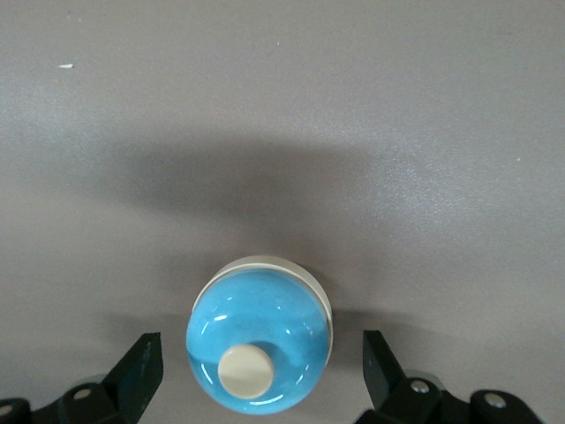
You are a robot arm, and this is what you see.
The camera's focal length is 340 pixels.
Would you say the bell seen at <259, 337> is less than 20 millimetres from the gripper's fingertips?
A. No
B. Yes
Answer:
A
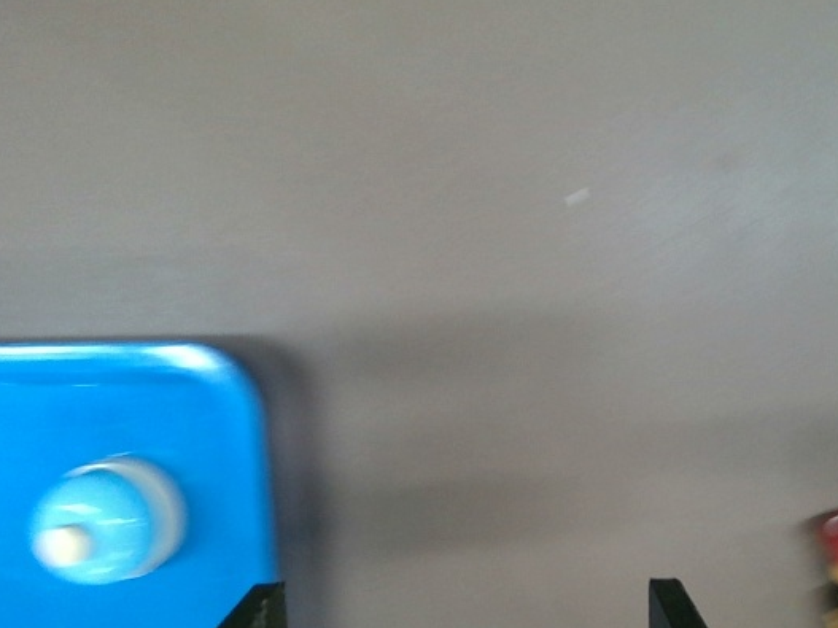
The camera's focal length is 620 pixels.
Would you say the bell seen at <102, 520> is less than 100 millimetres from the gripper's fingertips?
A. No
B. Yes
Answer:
A
